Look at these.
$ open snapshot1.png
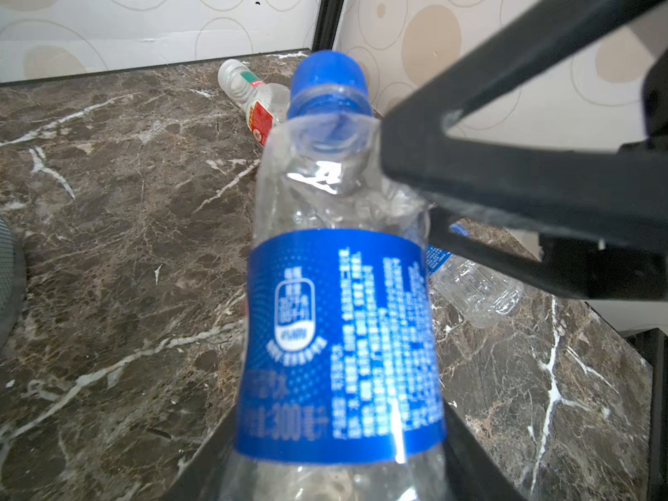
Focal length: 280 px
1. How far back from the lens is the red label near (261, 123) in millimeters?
321
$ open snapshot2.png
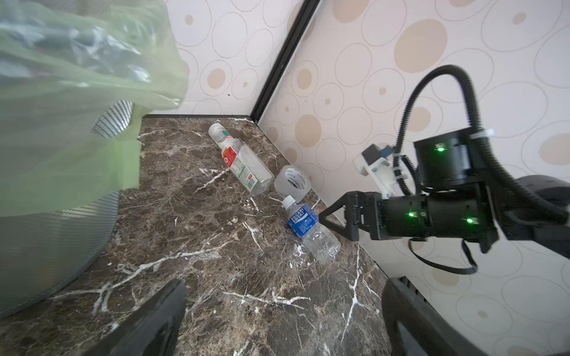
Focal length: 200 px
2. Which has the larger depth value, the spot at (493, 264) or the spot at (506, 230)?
spot at (493, 264)
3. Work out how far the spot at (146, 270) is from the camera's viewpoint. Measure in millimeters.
283
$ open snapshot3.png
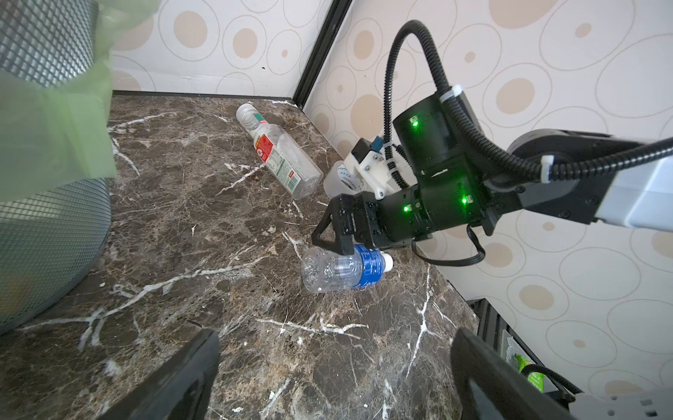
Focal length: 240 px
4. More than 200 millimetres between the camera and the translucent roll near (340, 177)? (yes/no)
yes
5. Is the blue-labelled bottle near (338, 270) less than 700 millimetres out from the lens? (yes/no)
yes
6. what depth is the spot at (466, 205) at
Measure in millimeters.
225
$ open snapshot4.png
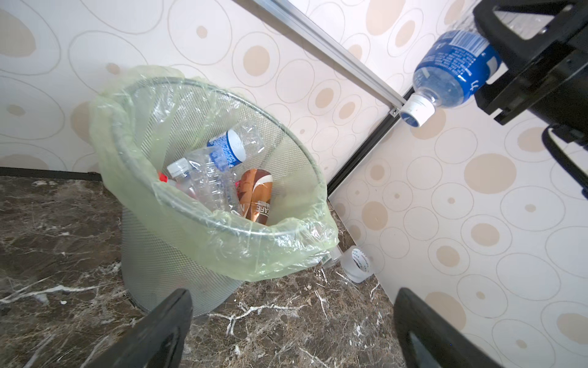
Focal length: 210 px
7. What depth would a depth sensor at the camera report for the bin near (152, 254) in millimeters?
226
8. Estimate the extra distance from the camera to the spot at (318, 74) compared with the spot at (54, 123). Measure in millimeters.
160
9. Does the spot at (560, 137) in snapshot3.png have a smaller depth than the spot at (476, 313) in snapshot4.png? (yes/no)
yes
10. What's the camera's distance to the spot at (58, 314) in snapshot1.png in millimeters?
209
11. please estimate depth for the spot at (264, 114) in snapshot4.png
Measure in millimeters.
370
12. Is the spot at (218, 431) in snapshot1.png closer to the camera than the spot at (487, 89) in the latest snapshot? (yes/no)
yes
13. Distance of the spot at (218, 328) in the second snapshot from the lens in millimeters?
284
